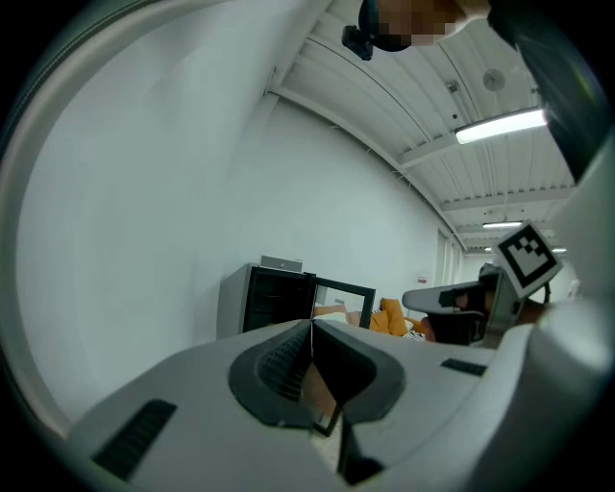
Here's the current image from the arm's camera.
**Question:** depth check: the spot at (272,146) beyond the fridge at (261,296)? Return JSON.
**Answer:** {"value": true}

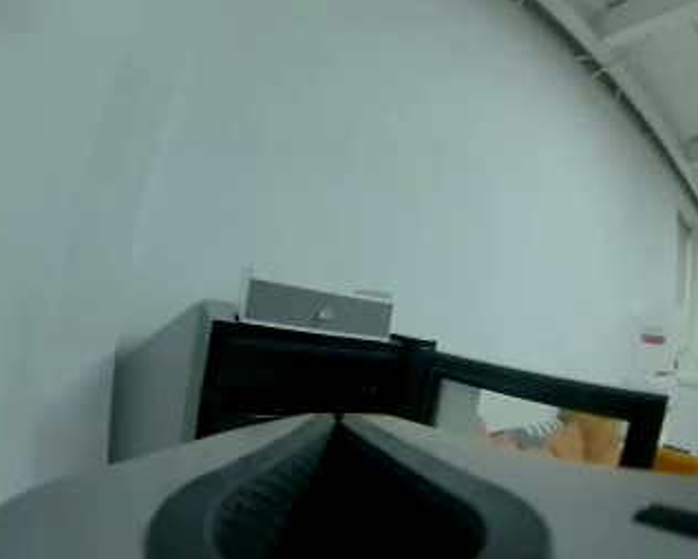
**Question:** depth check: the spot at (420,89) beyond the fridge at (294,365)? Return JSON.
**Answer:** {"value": true}

